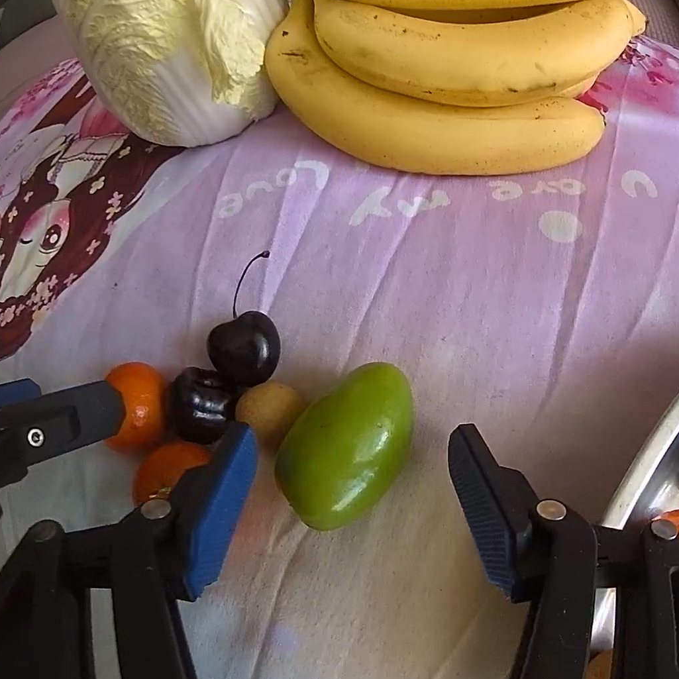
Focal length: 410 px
Prompt: In camera terms, the target is the cartoon-print cloth at x=548, y=308: what left/right, up/down and forward/back move should the small brown fruit at x=269, y=407 make to get there? Measure in inches.
Response: right by 4.0, up by 1.3 and forward by 0.3

Prompt: Which is it in the photo: is the cartoon-print cloth at x=548, y=308 up or down from the green mango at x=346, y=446?
Response: up

Prompt: Left or right: which way does the cartoon-print cloth at x=548, y=308 travel to reach the green mango in this shot?
Response: left

Prompt: Quick one: the green mango narrower than 0.8 in?
Response: no

